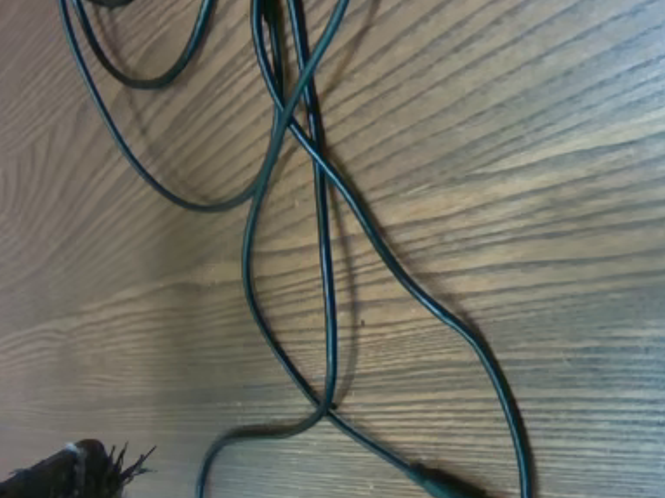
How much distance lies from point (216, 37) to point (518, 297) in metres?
0.188

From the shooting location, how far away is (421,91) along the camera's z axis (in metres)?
0.214

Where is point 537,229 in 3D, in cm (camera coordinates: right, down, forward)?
(7.3, -0.7, 19.5)

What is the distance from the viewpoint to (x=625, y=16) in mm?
161

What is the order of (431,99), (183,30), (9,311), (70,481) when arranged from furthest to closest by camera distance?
(9,311) → (183,30) → (431,99) → (70,481)

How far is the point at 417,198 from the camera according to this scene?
225 millimetres

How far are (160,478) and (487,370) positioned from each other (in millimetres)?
303

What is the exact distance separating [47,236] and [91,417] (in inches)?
5.88

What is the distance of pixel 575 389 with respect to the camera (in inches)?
7.78

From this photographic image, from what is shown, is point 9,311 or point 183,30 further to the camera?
point 9,311

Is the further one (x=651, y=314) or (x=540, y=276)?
(x=540, y=276)

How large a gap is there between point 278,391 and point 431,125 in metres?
0.173

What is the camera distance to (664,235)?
166mm

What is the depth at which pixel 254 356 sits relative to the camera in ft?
1.047

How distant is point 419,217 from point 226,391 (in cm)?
18.2

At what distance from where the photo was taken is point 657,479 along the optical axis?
0.184 metres

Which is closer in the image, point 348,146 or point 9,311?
point 348,146

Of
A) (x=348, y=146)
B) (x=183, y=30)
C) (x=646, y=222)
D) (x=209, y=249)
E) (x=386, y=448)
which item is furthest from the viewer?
(x=209, y=249)

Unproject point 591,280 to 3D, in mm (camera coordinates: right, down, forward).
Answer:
(90, 11, 185)

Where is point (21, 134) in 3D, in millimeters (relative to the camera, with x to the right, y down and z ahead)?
(-221, -82, 438)

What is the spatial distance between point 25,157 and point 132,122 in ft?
0.482

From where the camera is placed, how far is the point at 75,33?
36.1 centimetres

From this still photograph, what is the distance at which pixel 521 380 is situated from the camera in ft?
0.694
